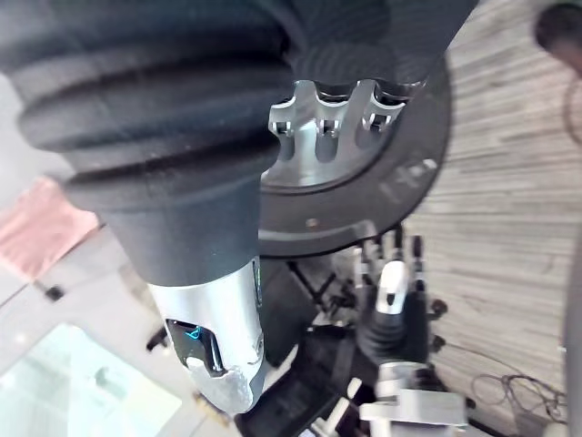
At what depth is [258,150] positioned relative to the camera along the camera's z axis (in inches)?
2.47

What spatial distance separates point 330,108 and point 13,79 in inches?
4.75

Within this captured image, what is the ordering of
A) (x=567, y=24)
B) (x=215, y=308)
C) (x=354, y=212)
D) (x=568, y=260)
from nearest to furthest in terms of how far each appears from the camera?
(x=215, y=308) → (x=354, y=212) → (x=567, y=24) → (x=568, y=260)

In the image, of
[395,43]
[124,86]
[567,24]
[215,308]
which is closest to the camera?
[124,86]

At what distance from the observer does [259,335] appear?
0.437 feet

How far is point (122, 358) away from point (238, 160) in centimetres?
155.6

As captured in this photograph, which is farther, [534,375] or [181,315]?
[534,375]

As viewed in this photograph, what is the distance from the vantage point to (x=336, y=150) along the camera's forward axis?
16.6cm

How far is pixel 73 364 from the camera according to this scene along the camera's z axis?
1.188m

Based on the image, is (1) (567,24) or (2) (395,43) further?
(1) (567,24)

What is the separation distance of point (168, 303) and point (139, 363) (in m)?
1.518

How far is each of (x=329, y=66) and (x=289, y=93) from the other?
2.0 cm

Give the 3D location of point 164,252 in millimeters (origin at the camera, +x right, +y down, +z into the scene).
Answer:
(-33, 7, 75)

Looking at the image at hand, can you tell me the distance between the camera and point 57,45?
0.118ft

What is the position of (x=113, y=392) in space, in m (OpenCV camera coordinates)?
(-0.801, 0.772, 1.279)

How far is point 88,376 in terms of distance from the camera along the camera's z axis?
4.007 ft

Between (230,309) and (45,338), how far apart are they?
1.472 metres

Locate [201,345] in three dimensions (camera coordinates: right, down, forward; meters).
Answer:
(-0.033, 0.047, 0.109)

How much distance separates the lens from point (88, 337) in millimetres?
1201

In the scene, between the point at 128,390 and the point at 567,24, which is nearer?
the point at 567,24

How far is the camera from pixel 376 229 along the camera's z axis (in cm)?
29.3

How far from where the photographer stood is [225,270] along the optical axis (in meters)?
0.088

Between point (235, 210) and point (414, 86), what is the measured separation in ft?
0.247
